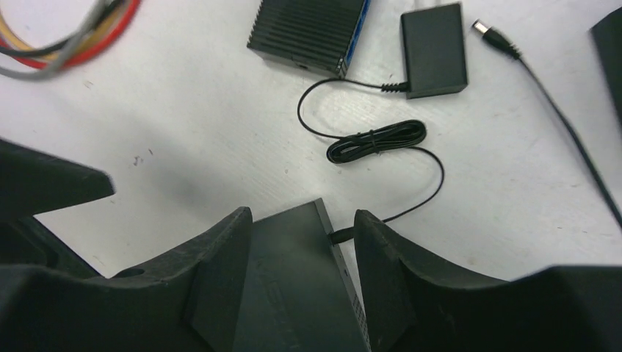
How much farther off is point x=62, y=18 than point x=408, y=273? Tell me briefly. Taking point x=408, y=273 as the reference, point x=62, y=18 is farther away by 0.20 metres.
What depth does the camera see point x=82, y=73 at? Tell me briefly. Seen from the camera, point x=82, y=73 lies at a depth of 0.28 metres.
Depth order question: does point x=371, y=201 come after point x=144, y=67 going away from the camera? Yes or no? no
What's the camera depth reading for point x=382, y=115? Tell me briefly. The range from the camera to point x=382, y=115 is 0.22 metres.
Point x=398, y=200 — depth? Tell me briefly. Measured from the camera, point x=398, y=200 is 0.22 metres away.
